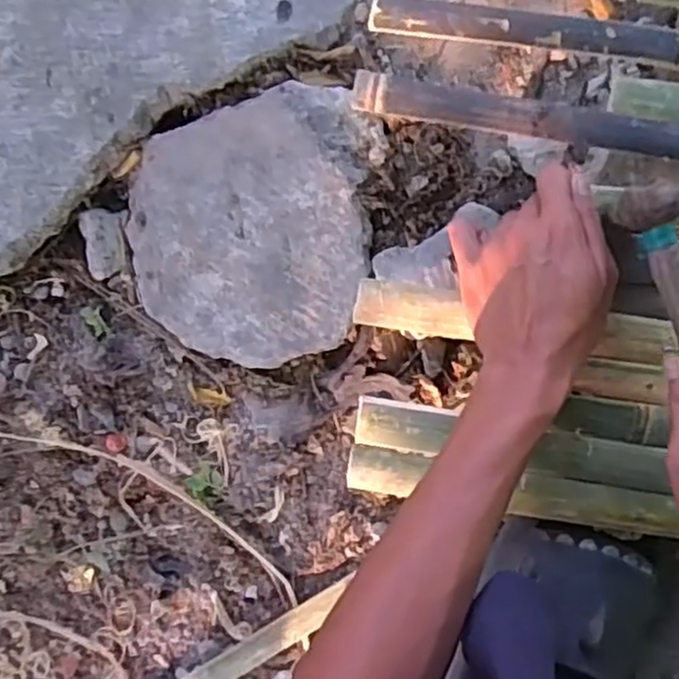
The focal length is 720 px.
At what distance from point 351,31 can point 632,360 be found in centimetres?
32.3

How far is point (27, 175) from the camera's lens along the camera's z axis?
55.4 cm

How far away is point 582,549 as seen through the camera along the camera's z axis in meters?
0.53

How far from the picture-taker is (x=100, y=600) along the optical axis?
0.66 metres

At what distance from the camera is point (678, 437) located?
1.393 feet

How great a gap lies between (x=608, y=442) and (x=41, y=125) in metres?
0.48

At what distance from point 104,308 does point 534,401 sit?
351mm

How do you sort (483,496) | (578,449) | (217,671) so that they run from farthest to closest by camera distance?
(217,671) > (578,449) > (483,496)

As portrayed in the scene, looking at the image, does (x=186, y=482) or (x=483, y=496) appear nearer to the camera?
(x=483, y=496)

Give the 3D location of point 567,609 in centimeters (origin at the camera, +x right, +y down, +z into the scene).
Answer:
(16.6, 19.6, 52.2)

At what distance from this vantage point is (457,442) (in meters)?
0.44

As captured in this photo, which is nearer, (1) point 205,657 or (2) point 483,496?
(2) point 483,496

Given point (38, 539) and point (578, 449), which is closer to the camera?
point (578, 449)

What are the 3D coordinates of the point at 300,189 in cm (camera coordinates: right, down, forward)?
(-2.9, -11.3, 54.2)

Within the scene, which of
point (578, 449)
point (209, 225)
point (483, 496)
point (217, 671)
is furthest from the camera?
point (217, 671)

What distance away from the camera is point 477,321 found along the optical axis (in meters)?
0.48

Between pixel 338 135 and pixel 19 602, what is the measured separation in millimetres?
519

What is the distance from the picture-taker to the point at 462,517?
0.41m

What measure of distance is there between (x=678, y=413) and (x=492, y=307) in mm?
128

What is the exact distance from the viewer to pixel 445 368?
1.849 feet

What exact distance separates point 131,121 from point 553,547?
458 mm

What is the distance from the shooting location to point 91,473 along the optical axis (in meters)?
0.62

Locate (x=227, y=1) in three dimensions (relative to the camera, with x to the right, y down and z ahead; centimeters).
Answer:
(-8.7, -26.2, 55.5)
